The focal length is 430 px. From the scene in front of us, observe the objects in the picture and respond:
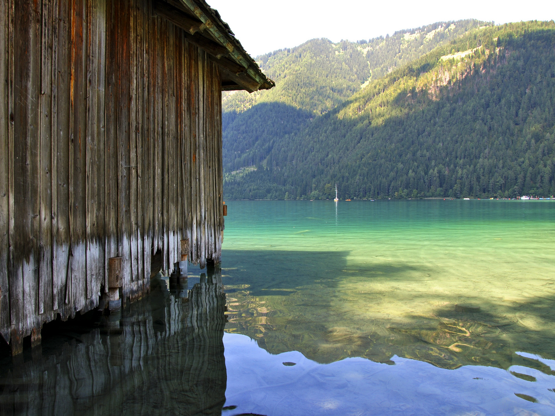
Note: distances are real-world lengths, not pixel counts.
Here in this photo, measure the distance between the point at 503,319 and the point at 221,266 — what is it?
7.05 metres

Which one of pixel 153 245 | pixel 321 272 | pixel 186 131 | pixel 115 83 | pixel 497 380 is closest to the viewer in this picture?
pixel 497 380

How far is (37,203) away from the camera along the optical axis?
13.7 feet

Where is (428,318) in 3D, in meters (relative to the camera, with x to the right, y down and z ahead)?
(2.25, 1.65, 6.47)

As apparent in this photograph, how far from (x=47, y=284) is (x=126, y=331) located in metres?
1.65

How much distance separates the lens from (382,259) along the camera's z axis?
13.0 m

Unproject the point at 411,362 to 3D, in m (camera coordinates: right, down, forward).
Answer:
(1.47, 1.70, 4.76)

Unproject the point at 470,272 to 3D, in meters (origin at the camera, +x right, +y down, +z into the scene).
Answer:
(4.71, 1.58, 10.65)

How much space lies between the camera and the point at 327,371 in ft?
15.0

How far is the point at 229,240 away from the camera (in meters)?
19.2

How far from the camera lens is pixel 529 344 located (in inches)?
209

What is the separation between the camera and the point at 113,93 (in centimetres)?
569

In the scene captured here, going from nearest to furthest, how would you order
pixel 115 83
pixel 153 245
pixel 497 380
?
1. pixel 497 380
2. pixel 115 83
3. pixel 153 245

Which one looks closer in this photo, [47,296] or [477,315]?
[47,296]

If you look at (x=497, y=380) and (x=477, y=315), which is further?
(x=477, y=315)

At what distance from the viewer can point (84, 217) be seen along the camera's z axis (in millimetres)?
4980

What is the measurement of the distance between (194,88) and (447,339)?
629 cm

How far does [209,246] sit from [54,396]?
5825mm

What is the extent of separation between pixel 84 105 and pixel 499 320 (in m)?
6.36

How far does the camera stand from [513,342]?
17.7 feet

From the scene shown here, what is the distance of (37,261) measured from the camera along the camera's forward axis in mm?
4172

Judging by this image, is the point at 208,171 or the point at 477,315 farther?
the point at 208,171

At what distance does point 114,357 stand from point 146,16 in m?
5.00
